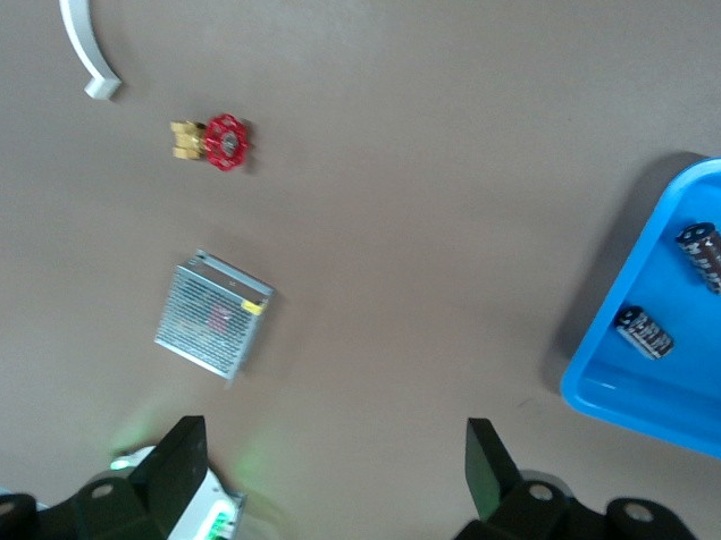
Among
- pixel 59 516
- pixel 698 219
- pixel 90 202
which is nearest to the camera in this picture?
pixel 59 516

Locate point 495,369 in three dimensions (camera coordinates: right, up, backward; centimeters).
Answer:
(14.8, -10.9, -47.8)

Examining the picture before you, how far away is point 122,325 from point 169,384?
9.7 centimetres

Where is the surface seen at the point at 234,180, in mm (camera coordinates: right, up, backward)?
(-131, 92, -457)

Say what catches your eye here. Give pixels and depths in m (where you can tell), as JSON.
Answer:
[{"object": "capacitors", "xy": [645, 332], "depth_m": 0.399}, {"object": "metal mesh box", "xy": [214, 315]}, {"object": "tray", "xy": [598, 384], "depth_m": 0.452}]

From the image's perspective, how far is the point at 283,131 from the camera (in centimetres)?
43.0

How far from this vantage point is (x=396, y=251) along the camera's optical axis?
1.482ft

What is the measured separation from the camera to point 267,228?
1.541 ft

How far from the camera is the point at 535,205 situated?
1.346 feet

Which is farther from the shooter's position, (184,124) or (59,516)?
(184,124)

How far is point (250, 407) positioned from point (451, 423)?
0.253m

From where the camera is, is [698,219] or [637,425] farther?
[637,425]

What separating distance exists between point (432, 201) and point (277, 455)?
39.4cm

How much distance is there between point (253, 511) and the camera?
63.1 cm

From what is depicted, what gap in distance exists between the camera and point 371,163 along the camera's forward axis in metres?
0.425

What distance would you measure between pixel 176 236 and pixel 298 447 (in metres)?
0.307

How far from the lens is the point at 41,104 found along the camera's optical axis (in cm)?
46.9

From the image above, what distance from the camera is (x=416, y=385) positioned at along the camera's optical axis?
504 mm
